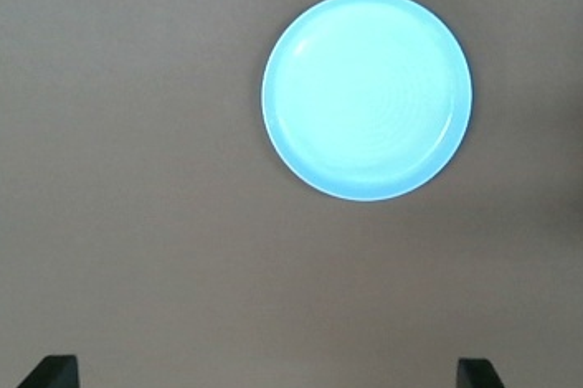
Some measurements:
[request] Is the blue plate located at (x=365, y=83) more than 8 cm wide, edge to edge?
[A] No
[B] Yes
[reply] B
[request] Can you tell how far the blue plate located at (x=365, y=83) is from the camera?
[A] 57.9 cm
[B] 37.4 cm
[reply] A
